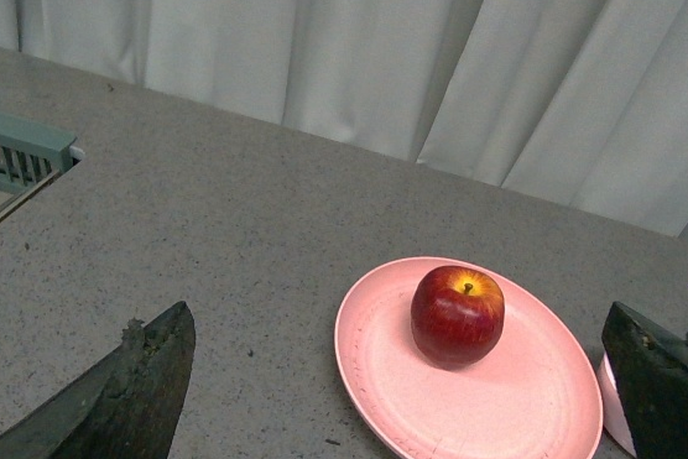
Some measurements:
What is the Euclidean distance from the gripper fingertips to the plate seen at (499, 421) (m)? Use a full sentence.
The gap between the jaw tips and the plate seen at (499, 421) is about 0.334 meters.
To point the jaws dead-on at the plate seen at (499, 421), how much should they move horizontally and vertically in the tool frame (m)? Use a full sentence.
Aligning the claw with the plate seen at (499, 421) in the gripper's frame takes 0.108 meters right and 0.259 meters down.
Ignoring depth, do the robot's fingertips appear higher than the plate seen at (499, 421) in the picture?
Yes.
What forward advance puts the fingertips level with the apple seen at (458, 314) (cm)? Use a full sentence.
Along the gripper's pointing direction, the apple seen at (458, 314) lies ahead of the fingertips by 21.4 centimeters.
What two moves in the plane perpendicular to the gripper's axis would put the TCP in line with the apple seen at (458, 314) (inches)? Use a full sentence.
To line the gripper up with the apple seen at (458, 314) in its own frame, it should move 2.9 inches right and 7.0 inches down.
